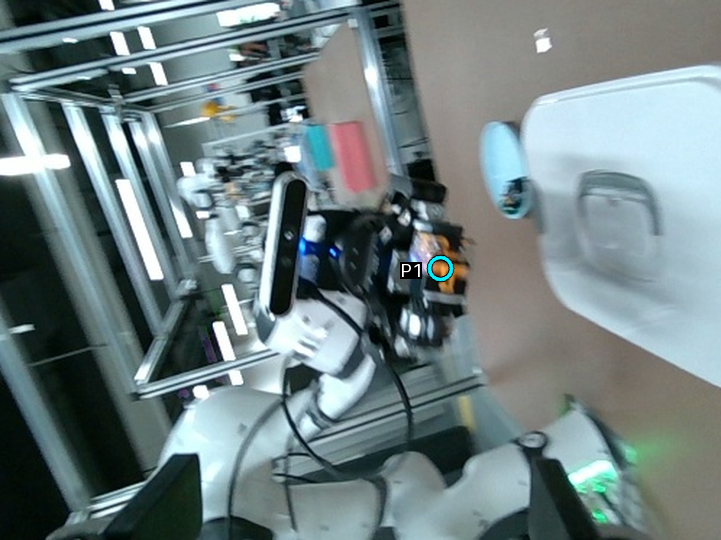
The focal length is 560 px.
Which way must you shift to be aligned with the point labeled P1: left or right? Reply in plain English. Right, as far as I can tell.
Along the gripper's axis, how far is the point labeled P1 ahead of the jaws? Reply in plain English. Approximately 263 millimetres.
